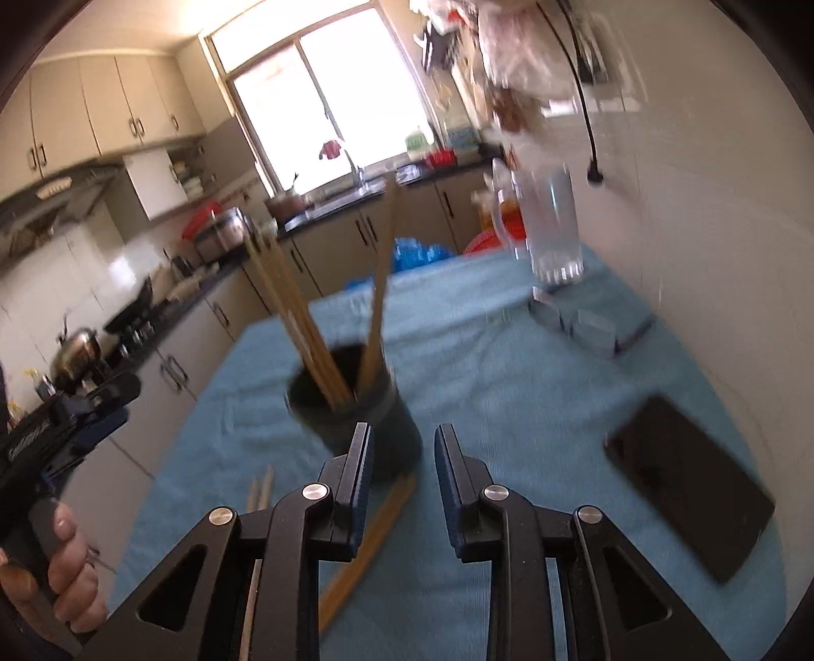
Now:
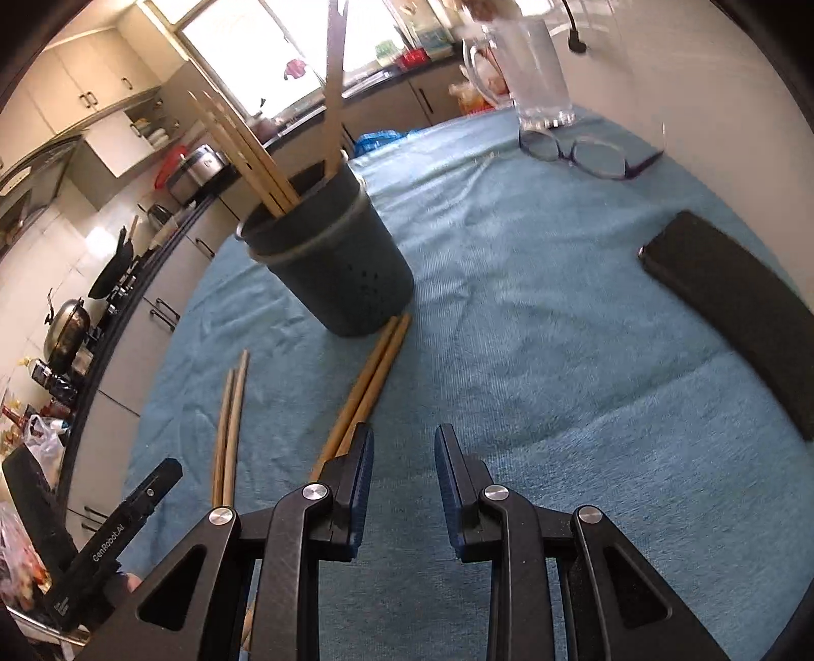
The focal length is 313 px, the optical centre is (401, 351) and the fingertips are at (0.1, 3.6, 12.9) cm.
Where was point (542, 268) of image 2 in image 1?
[525, 450]
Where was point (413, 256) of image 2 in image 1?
[423, 421]
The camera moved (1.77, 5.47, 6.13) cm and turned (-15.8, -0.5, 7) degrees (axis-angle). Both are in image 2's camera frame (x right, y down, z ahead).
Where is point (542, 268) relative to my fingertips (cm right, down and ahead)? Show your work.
Match in image 1: (525, 450)
Lens distortion: too large to triangulate
Depth by eye ≈ 17.5 cm
Right of the camera ≈ 8.7 cm
Down from the camera ≈ -5.1 cm
Offset = (right, down, depth) - fingertips = (8.7, -5.1, 17.5) - (0.1, 3.6, 12.9) = (8.6, -8.7, 4.6) cm
Would the fingertips close on that exact spot? no
